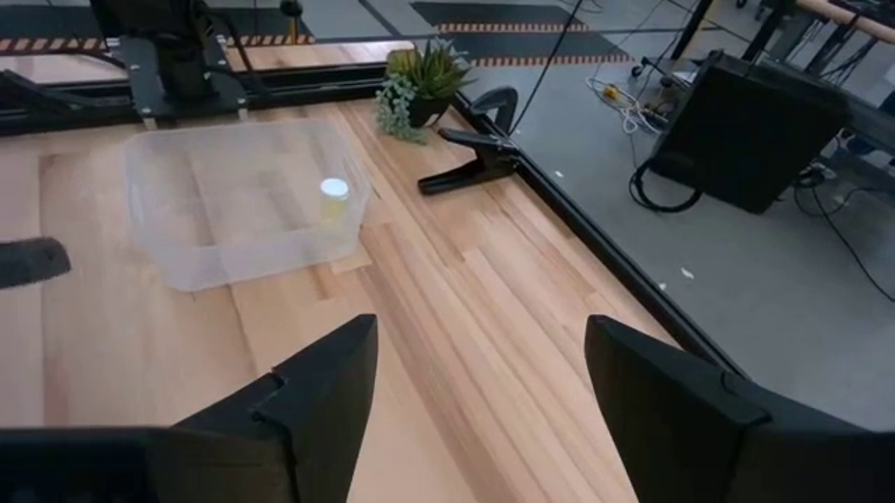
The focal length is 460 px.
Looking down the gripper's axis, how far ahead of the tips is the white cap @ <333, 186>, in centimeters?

Roughly 34.0cm.

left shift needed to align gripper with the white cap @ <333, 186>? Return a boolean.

True

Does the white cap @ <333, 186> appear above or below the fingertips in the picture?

Above.

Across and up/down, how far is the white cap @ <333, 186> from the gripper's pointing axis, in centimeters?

11.9cm left, then 3.7cm down.

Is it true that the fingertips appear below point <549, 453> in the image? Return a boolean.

False.

